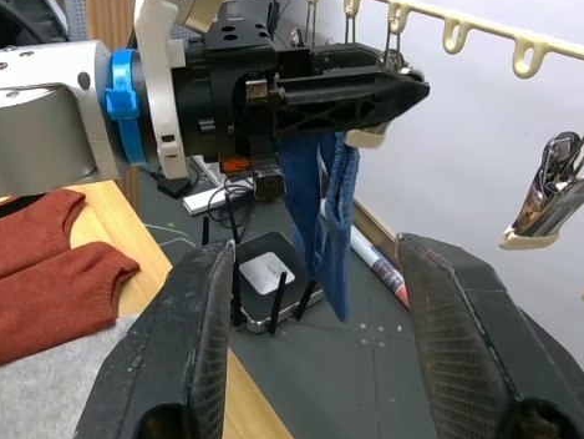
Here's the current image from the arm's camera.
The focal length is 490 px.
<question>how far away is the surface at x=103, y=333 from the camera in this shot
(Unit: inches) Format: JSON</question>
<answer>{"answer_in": 14.2}</answer>
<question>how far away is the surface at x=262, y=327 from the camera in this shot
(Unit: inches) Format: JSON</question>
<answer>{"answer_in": 42.3}</answer>
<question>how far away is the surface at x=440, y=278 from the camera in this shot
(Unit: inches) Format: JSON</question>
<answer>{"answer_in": 3.2}</answer>
